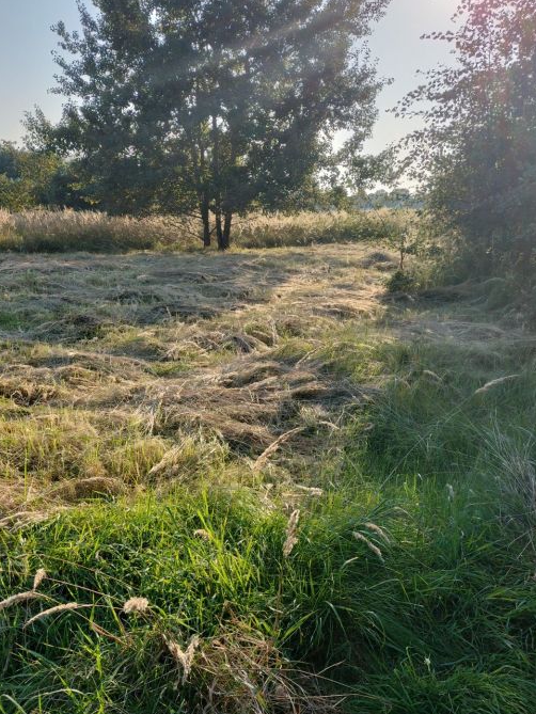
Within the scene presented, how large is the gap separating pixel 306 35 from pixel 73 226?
7908 millimetres

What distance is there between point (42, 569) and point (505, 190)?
5.82m

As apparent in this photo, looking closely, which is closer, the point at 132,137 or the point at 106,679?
the point at 106,679

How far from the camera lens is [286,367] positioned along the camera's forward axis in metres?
4.13

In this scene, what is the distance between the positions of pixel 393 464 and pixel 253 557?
117cm

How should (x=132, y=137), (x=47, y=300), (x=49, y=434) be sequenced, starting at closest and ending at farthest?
(x=49, y=434), (x=47, y=300), (x=132, y=137)

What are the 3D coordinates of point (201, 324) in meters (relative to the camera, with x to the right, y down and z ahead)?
(-0.66, -0.31, 5.54)

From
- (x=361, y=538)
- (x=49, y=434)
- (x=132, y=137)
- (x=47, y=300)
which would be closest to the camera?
(x=361, y=538)

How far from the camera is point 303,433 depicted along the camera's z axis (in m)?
3.15

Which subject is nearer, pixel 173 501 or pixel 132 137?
pixel 173 501

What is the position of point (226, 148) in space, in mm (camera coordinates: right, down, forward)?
(-1174, -5792, 16084)

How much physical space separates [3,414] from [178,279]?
551cm

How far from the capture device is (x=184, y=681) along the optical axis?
1.32 m

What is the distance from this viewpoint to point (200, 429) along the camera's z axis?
9.48 ft

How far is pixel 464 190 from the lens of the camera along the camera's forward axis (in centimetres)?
643

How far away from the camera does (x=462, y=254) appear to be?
7447 millimetres

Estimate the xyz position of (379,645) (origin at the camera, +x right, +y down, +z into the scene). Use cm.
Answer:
(34, 87, 168)

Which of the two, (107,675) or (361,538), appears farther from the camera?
(361,538)

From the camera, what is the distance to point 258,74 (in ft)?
49.8

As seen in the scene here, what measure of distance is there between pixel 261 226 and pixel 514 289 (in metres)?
13.3

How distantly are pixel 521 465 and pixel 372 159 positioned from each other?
1585cm

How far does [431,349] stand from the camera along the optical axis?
429 cm

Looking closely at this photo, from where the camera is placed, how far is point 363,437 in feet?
9.85
